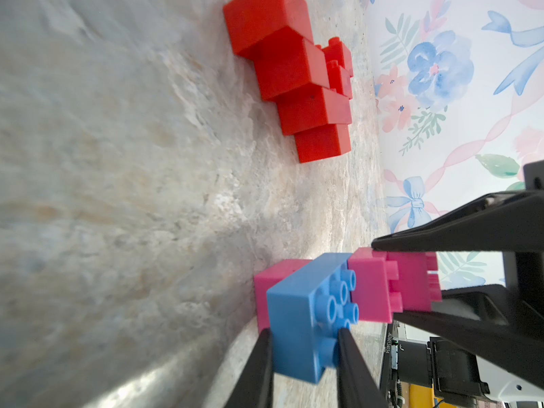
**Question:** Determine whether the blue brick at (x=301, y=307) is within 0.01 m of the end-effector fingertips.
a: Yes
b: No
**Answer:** b

